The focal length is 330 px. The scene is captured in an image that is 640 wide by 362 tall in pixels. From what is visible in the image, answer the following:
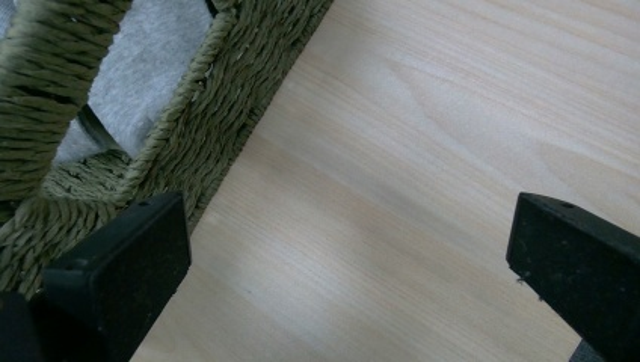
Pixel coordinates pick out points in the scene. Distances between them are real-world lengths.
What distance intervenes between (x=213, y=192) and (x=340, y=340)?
0.341ft

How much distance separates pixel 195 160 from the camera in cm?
14.9

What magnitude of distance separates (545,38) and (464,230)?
0.342 ft

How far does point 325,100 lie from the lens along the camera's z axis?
7.10 inches

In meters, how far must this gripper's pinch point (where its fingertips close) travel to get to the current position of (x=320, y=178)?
0.065

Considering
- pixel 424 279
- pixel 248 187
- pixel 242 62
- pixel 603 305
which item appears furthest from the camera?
pixel 248 187

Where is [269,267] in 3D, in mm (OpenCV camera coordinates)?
(-27, 47, 177)

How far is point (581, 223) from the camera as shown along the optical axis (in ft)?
0.231

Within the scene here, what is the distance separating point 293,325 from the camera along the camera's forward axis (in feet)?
0.565

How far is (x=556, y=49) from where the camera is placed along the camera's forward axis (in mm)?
161

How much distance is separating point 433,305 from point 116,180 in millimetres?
190

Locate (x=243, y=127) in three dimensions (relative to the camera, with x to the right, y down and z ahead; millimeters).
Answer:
(-40, -28, 174)

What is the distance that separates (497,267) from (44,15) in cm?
18.6

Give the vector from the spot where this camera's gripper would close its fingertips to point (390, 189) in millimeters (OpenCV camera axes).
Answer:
(28, -2, 57)

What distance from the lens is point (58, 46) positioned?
76mm

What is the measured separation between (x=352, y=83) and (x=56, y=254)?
0.484 ft

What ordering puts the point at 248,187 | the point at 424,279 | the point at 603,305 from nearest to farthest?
the point at 603,305 → the point at 424,279 → the point at 248,187

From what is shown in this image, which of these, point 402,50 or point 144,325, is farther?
point 402,50

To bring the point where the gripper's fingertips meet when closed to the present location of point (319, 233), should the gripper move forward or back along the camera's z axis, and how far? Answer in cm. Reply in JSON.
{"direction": "forward", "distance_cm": 6.2}

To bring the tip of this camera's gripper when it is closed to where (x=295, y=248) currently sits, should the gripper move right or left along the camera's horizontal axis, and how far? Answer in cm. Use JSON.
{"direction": "left", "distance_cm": 2.2}

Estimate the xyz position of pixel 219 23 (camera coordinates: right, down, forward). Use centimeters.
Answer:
(-3.6, -5.6, 11.7)

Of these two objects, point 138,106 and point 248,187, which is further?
point 248,187

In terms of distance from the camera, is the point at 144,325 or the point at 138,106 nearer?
the point at 144,325

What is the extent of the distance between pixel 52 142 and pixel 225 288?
0.119 m

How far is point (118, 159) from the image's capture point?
19.2 centimetres

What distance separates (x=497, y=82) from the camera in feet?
0.541

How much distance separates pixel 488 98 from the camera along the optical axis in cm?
16.5
